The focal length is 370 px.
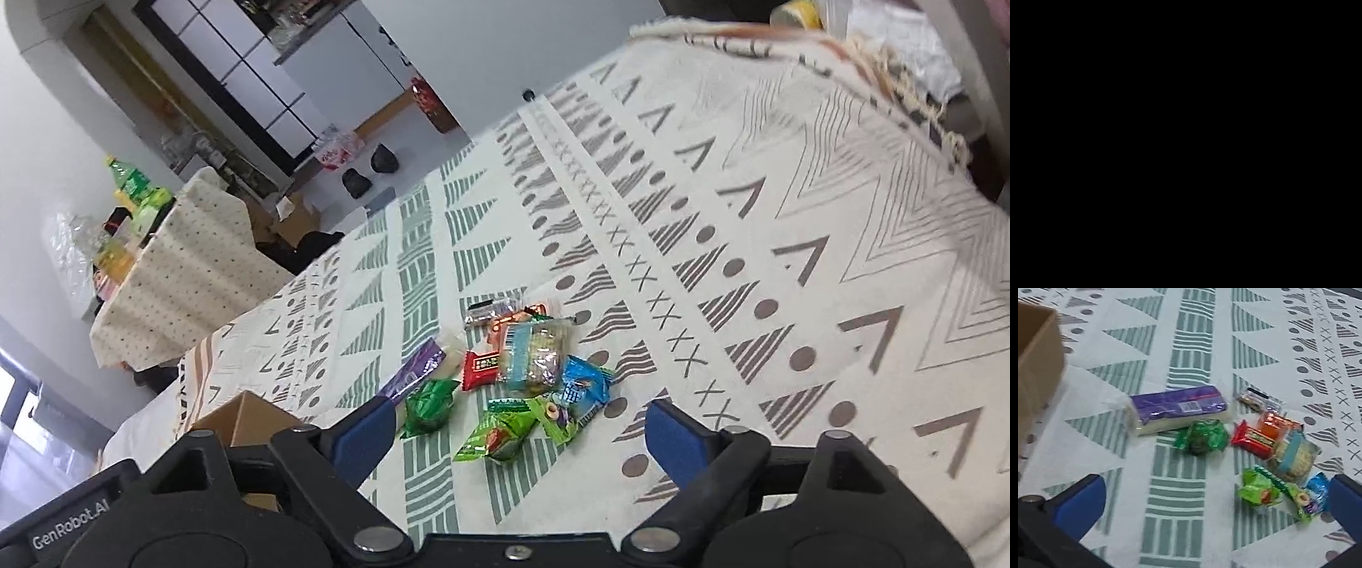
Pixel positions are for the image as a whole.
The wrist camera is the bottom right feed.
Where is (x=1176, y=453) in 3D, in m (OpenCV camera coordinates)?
(-0.014, 0.027, 0.383)

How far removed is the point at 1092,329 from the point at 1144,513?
27.3 cm

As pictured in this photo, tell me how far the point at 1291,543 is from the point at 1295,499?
0.04m

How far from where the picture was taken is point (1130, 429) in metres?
0.39

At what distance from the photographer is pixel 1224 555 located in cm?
32.2

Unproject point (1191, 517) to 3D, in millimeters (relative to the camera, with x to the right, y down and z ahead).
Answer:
(1, 85, 339)

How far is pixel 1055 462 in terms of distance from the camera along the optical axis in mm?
345

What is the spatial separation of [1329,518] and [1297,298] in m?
0.43

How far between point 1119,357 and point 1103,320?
83 mm

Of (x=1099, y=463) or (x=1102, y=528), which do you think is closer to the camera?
(x=1102, y=528)

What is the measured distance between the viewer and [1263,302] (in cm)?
59.9

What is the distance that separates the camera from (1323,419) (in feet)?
1.50

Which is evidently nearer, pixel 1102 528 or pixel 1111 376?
pixel 1102 528

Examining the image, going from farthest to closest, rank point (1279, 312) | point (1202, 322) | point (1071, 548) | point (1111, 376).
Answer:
1. point (1279, 312)
2. point (1202, 322)
3. point (1111, 376)
4. point (1071, 548)

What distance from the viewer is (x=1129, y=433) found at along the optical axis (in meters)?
0.39

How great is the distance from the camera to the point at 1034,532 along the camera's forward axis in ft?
0.26

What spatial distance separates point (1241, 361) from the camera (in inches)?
19.53
